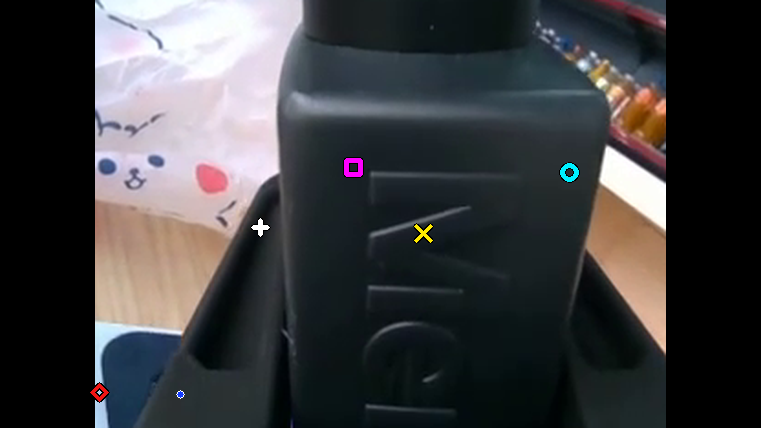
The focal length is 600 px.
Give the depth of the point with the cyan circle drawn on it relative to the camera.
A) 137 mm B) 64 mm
B
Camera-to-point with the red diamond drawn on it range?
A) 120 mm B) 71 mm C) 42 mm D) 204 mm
A
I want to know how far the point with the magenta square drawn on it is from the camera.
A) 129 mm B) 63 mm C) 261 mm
B
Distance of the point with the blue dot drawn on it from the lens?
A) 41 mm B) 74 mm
B
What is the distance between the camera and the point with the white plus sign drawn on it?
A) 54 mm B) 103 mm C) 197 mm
B
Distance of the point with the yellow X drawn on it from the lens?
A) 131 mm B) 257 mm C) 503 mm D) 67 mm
D
